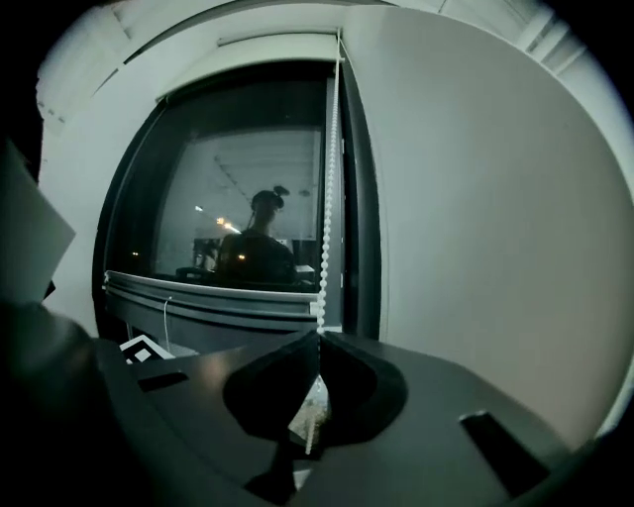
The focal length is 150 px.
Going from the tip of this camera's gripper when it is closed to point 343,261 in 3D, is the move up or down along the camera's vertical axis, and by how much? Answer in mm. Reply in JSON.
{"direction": "up", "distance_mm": 38}

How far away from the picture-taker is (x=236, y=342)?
0.719ft

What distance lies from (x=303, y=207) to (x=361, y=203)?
0.11 meters

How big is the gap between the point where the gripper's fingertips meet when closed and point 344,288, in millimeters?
146

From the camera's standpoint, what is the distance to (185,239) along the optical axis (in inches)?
10.31

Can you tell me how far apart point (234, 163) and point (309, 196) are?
0.20 meters

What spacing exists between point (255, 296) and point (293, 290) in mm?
66

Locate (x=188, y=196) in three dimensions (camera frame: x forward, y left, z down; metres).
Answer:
(0.276, 0.305, -0.133)

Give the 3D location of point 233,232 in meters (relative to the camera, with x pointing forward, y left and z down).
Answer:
(0.265, 0.164, -0.040)

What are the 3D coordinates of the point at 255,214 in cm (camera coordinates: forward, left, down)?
(27.2, 12.2, -7.4)

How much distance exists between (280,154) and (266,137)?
0.08 metres

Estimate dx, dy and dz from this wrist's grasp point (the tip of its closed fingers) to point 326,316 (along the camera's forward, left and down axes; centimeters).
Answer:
(12.2, -2.0, 4.9)

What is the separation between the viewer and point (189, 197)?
0.28m

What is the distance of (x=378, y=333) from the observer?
0.629 feet

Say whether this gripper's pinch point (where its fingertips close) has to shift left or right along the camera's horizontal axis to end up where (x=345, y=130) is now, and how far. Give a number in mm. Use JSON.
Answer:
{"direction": "right", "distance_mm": 67}

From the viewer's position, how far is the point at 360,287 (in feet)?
0.66

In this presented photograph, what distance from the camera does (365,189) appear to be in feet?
0.73

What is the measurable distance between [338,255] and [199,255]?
0.893 feet

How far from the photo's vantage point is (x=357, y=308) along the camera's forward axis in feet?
0.66

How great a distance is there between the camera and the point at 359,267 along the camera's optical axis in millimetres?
206

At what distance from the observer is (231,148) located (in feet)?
0.96

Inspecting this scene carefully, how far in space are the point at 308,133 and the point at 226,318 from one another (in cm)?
42.7
